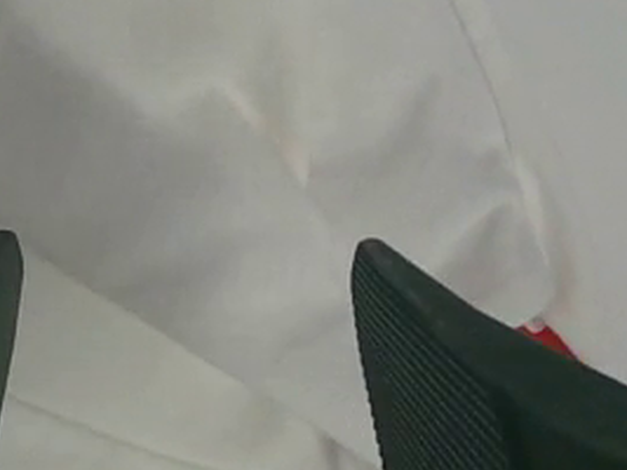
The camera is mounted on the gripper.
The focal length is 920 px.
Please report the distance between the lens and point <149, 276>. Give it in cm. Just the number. 20.9
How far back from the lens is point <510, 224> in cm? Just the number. 26.3
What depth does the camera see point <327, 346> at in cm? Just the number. 24.2
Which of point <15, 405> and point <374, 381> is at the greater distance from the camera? point <15, 405>
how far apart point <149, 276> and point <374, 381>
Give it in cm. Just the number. 8.4
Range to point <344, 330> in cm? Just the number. 24.3
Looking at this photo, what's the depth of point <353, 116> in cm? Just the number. 22.5
